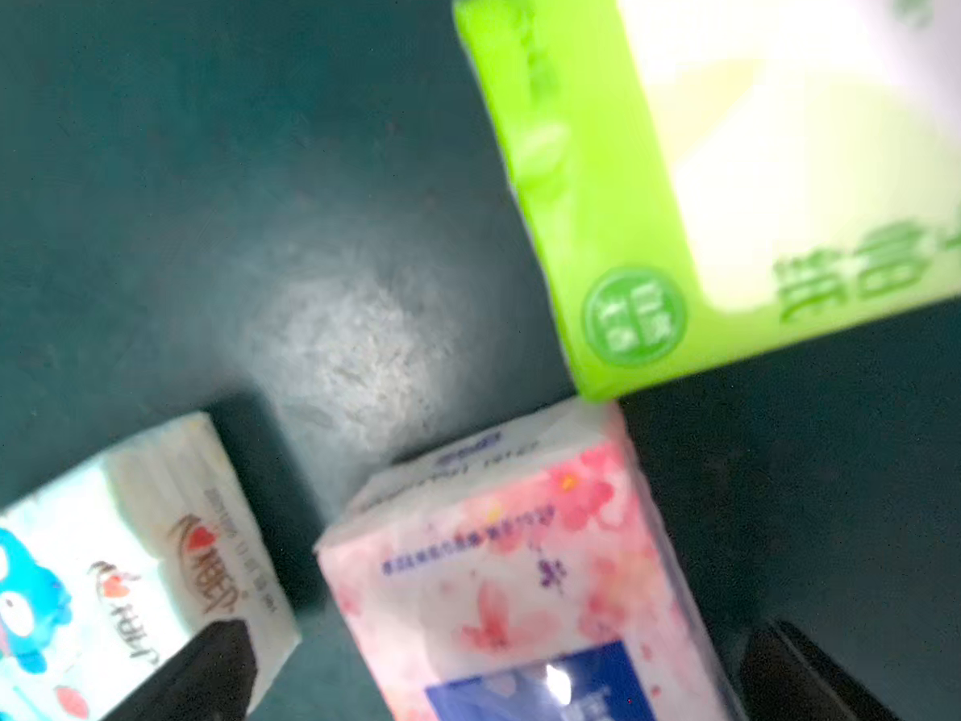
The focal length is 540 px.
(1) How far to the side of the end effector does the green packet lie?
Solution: 37 mm to the right
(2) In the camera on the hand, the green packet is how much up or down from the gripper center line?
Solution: 84 mm up
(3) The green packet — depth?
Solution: 62 mm
